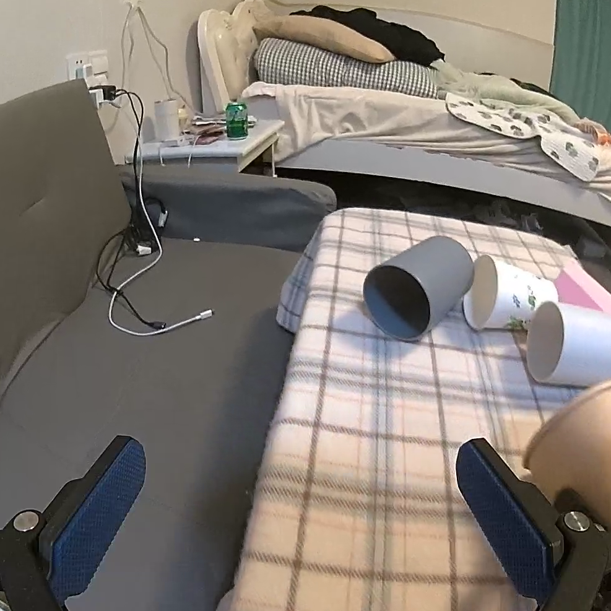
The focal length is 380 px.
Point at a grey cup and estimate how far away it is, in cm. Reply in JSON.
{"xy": [428, 264], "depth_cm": 30.8}
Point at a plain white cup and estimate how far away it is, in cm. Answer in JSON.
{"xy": [576, 345], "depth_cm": 24.3}
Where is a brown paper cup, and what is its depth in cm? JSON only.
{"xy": [597, 449], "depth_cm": 14.7}
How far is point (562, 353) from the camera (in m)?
0.246
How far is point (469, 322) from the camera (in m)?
0.345
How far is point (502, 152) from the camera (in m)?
1.237
